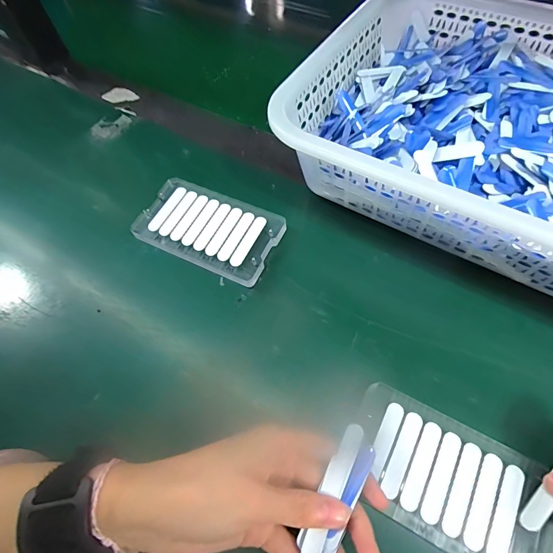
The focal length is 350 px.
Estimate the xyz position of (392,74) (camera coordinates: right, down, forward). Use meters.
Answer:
(0.113, -0.197, 0.337)

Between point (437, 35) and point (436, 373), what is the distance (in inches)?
13.43

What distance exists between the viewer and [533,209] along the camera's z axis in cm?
23.2

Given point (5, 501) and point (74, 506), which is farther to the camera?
point (5, 501)

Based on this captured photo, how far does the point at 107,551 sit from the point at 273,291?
0.18 m

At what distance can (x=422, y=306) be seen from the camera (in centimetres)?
27.4

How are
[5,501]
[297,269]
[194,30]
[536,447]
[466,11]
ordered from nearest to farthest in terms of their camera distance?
[5,501] → [536,447] → [297,269] → [466,11] → [194,30]

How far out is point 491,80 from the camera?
302 millimetres

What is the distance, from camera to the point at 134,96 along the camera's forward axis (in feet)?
1.36

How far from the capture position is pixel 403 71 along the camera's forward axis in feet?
1.10

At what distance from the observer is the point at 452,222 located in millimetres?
238

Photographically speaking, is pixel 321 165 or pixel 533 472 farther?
pixel 321 165

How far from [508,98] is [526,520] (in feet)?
1.01

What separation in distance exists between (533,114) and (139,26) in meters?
1.31

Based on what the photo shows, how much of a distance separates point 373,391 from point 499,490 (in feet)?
0.28

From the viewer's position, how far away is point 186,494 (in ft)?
0.56

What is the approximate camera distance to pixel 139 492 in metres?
0.17

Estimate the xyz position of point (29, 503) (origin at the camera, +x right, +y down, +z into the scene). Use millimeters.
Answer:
(-122, 112, 171)

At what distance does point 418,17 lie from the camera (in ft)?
1.19

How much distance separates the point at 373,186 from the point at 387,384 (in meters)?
0.14

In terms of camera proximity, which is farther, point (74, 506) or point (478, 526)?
point (478, 526)

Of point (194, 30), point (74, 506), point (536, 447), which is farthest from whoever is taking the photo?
point (194, 30)

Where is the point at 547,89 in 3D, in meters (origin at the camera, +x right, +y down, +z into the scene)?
(0.230, -0.158, 0.294)
